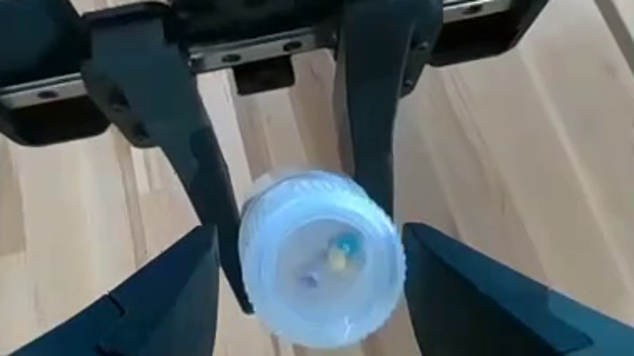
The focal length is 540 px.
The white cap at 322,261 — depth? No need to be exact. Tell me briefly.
That's 11 cm.
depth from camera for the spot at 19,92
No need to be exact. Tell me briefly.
Around 15 cm.
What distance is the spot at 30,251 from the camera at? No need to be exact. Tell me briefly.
Its depth is about 40 cm.
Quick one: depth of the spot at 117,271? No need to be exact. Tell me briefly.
It's roughly 39 cm from the lens.
